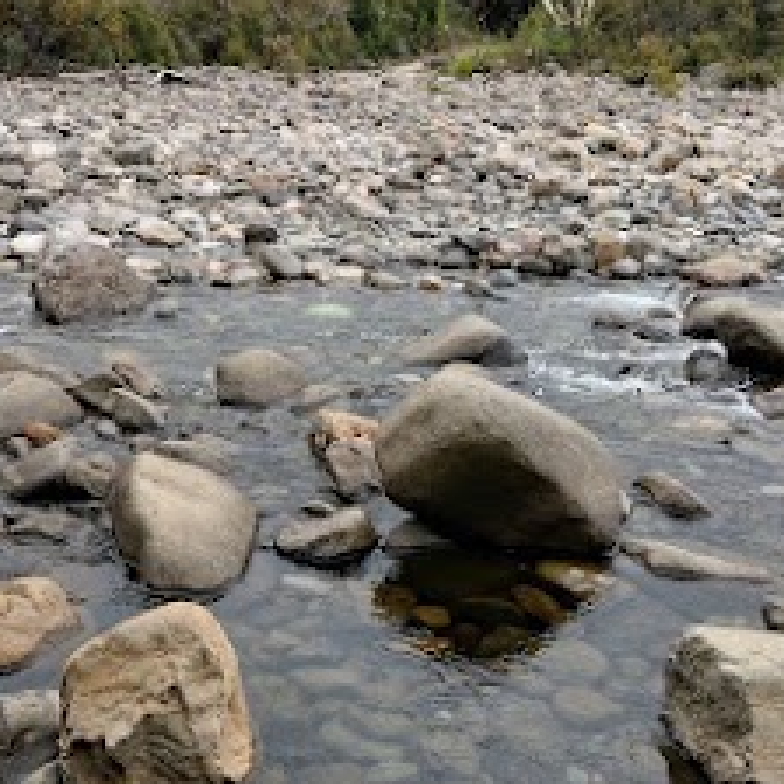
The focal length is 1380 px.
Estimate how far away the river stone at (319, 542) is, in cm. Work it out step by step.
Edges: (274, 552), (376, 532)
Actual span ≈ 37.2 cm
Span in pixels = √((376 − 274)² + (552 − 532)²) = 104 px
Distance from the camera = focal length × actual span / span in pixels = 1380 × 37.2 / 104 = 493.6 cm
